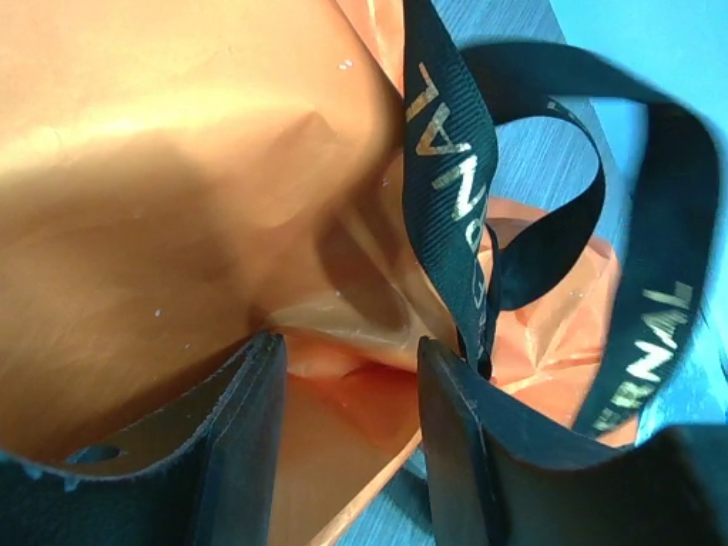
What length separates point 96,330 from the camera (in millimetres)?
105

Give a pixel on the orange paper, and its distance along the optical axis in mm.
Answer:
(118, 146), 92 mm

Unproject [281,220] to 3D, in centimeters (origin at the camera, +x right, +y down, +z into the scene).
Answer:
(-1.8, -1.1, 12.0)

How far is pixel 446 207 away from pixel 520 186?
0.200 m

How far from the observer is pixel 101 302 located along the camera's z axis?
104mm

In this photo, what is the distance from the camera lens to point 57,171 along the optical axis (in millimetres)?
89

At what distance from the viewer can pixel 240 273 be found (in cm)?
12.1

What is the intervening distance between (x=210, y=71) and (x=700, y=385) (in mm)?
601

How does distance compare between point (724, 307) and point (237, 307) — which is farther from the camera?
point (724, 307)

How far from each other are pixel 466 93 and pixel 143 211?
6.6cm

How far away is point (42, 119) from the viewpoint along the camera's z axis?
0.285 ft

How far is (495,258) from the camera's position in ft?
0.528

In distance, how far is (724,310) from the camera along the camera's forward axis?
0.567m

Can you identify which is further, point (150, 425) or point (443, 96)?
point (443, 96)

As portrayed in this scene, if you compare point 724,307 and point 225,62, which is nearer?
point 225,62

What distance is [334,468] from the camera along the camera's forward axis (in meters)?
0.143

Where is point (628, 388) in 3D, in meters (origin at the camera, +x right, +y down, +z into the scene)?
(0.077, 0.034, 0.162)
